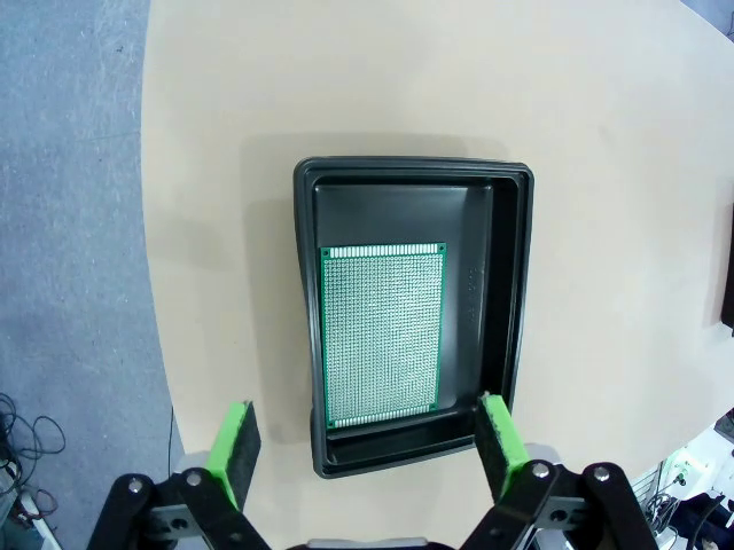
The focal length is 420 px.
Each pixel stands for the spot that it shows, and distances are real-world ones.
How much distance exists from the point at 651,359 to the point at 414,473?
0.283 m

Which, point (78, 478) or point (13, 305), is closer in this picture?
point (13, 305)

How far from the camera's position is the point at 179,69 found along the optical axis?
190mm

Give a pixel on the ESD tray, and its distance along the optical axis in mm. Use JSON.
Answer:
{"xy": [516, 288], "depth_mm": 243}

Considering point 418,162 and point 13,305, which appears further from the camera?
point 13,305

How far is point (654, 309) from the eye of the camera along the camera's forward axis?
346mm

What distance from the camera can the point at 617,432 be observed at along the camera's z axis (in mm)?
373

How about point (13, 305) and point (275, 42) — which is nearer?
point (275, 42)

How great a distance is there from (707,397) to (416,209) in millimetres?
558

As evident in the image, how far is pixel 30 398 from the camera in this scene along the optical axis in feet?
3.139

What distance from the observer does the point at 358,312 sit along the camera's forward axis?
245 mm

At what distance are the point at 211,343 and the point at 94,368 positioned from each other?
3.522 feet

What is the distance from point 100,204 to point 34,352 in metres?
0.507

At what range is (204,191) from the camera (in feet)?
0.689

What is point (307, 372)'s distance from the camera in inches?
9.89

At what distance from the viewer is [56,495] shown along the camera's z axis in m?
1.037

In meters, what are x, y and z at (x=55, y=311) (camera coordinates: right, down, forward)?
(-0.890, 0.086, 0.940)

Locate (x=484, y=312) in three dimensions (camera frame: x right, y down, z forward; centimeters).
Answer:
(7.7, 2.1, 26.6)
